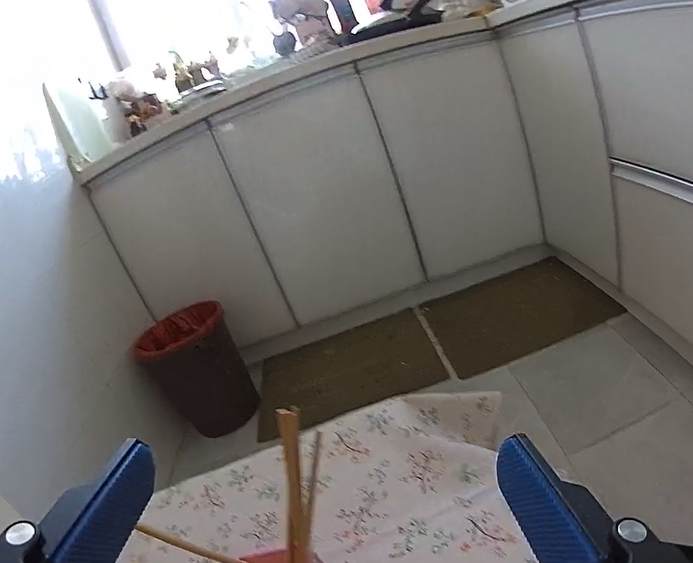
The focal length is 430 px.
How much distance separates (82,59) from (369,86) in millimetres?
1045

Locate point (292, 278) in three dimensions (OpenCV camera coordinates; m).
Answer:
(-0.151, -0.010, 1.201)

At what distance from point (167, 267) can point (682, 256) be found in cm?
125.0

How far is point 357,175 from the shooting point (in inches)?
43.51

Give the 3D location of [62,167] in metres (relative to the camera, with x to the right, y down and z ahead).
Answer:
(-0.750, -0.326, 0.934)

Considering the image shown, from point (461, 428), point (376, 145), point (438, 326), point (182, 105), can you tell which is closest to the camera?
point (461, 428)

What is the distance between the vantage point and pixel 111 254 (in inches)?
42.16

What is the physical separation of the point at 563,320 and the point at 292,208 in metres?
0.767

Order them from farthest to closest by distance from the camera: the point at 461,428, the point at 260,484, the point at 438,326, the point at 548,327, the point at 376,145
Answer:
the point at 438,326 → the point at 376,145 → the point at 548,327 → the point at 461,428 → the point at 260,484

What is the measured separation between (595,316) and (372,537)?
0.858 m

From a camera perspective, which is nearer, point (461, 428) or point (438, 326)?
point (461, 428)

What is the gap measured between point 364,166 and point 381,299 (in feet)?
1.295

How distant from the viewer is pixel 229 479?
51.9 cm

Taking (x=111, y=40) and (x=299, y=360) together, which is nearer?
(x=299, y=360)

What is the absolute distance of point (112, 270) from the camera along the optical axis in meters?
1.052

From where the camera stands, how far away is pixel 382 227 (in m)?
1.167

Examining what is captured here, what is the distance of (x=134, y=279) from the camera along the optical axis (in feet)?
3.752

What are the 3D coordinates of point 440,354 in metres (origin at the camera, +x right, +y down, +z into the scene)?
(0.240, 0.183, 1.061)

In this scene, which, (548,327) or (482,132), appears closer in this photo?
(548,327)

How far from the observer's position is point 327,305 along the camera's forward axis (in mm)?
1247

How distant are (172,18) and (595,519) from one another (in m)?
1.928

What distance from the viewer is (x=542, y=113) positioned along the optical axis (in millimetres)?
955

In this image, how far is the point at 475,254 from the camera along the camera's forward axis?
1235mm
